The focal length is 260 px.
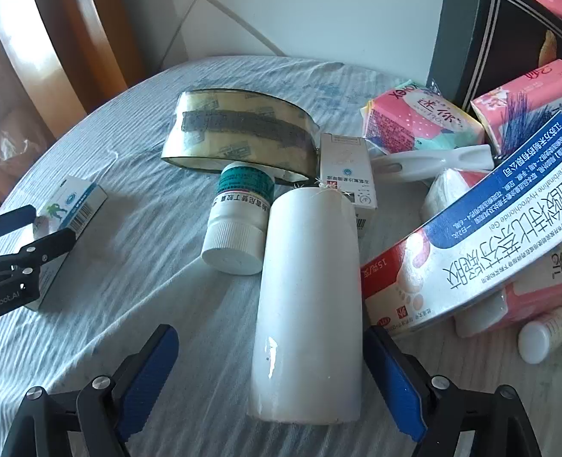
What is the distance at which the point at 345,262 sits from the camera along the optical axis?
108 millimetres

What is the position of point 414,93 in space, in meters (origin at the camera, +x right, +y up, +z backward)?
(0.106, 0.109, -0.171)

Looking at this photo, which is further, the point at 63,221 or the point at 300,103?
the point at 300,103

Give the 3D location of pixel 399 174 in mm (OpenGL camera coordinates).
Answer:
(76, 36, -156)

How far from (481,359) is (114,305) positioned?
0.23m

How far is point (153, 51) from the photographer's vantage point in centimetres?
40.7

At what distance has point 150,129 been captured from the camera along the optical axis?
0.25 metres

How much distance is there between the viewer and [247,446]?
0.307ft

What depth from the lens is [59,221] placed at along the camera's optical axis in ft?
0.53

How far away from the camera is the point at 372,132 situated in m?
0.19

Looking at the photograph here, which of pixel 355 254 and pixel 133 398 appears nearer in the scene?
pixel 133 398

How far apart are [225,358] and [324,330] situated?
6.0 cm

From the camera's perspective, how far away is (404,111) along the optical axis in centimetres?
16.1

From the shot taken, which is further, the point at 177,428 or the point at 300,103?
the point at 300,103

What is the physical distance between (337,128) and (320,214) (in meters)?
0.14

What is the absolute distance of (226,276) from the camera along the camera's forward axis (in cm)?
14.5

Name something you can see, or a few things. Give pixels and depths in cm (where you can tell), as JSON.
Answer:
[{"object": "black container", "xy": [503, 43]}, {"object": "pink tissue pack", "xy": [532, 94]}, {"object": "gel carton", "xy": [485, 240], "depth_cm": 7.8}, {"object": "bottle", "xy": [237, 223], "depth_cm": 12.8}, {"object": "white roll", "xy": [307, 300], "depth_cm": 9.5}]

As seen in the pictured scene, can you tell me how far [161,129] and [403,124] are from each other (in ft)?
0.74
